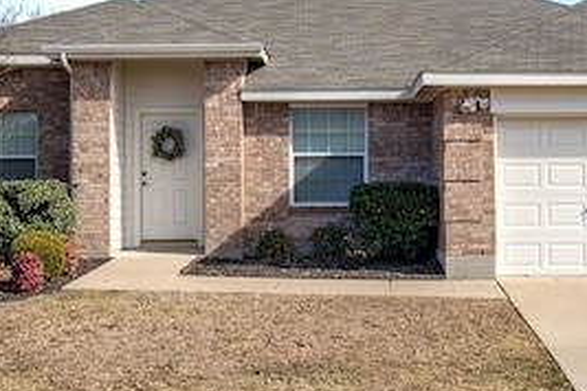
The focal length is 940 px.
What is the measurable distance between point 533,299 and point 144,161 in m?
7.47

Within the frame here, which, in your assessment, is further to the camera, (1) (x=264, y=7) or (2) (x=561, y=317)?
(1) (x=264, y=7)

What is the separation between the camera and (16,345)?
914 centimetres

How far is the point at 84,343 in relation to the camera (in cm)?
918

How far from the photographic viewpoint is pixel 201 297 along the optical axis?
11445 mm

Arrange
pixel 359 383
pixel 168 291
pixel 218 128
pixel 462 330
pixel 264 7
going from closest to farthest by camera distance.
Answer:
pixel 359 383, pixel 462 330, pixel 168 291, pixel 218 128, pixel 264 7

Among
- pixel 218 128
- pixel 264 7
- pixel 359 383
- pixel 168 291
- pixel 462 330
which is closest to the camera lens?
pixel 359 383

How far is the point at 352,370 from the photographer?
26.5 ft

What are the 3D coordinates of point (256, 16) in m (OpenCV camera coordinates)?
(-0.68, -3.34, 17.47)

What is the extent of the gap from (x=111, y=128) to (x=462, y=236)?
5863mm

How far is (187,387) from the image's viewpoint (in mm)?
7656

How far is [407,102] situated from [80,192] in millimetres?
5302

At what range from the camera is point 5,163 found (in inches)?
630

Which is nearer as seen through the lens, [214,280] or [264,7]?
[214,280]

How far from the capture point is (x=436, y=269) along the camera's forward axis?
1323cm

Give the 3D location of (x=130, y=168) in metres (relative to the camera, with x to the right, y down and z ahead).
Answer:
(-2.66, -0.47, 15.85)

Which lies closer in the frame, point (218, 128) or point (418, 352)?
point (418, 352)

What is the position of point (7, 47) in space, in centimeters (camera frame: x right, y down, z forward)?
(-460, -242, 1565)

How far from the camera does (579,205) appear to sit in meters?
12.6

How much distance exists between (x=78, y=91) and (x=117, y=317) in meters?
5.59

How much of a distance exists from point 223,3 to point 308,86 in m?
4.14

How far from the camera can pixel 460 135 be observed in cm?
1250

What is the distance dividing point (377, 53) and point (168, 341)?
8068mm
